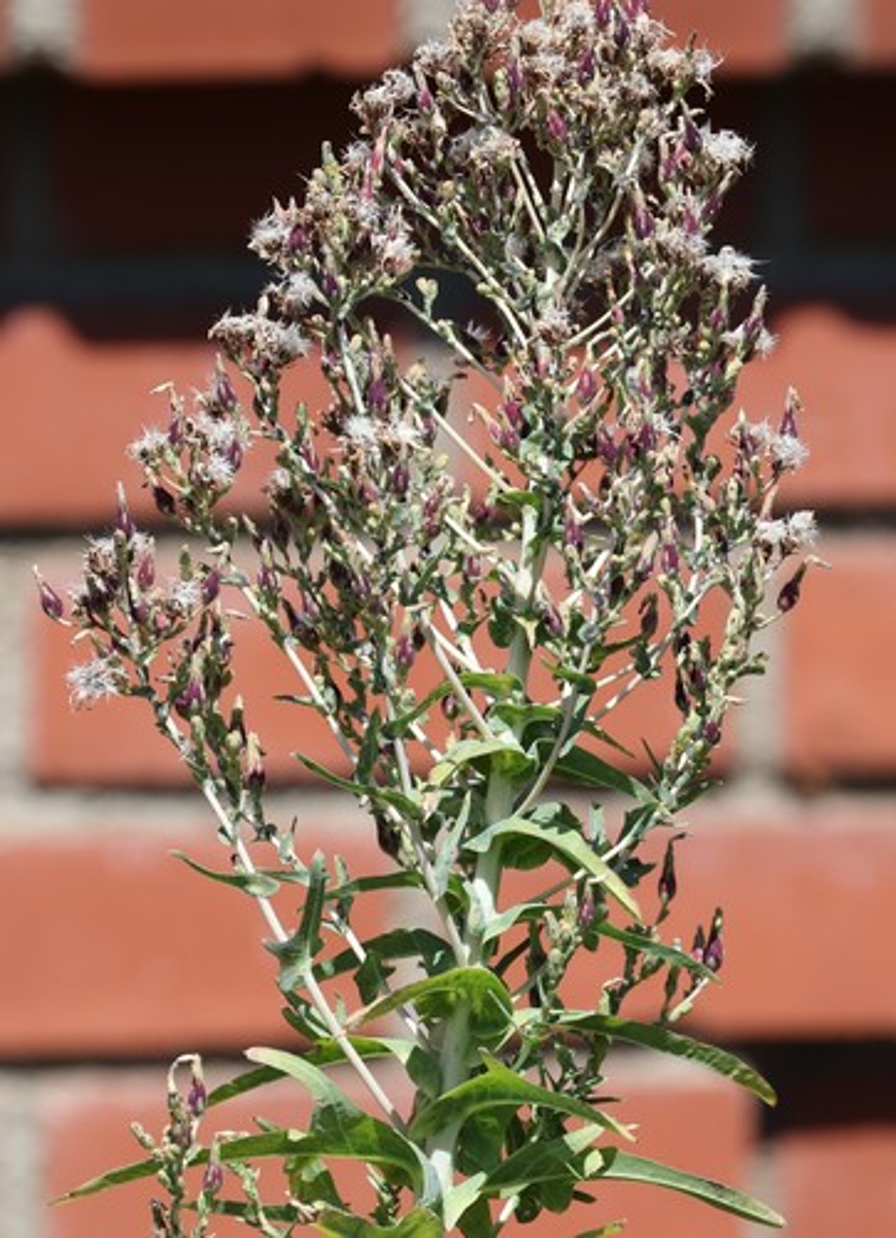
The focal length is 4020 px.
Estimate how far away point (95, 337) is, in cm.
120.1
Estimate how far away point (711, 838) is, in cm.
120.7
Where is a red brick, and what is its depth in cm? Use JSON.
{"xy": [275, 721], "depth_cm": 117.9}
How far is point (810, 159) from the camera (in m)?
1.220
